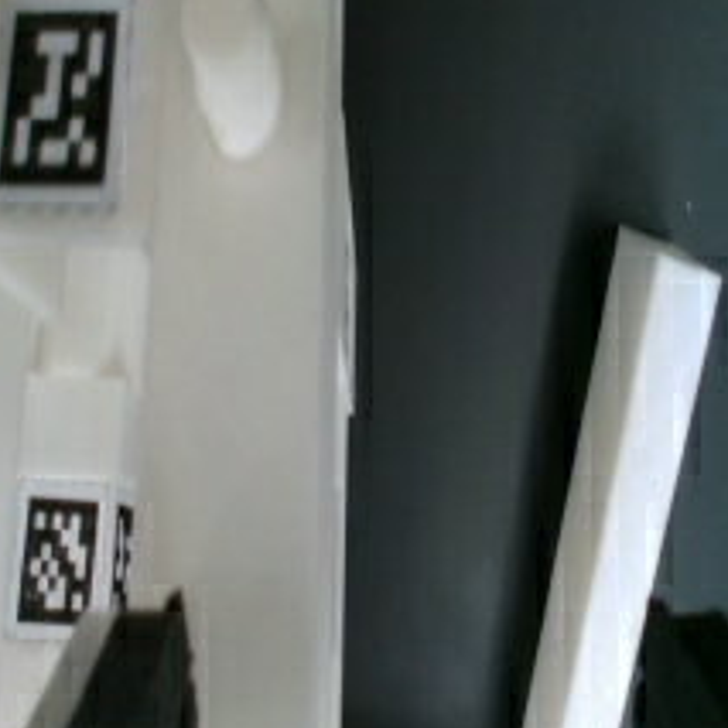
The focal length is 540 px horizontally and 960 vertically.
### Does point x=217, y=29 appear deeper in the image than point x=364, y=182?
Nope

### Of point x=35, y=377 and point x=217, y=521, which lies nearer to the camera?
Point x=217, y=521

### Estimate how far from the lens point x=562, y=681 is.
19.7 cm

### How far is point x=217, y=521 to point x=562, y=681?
15.0 cm

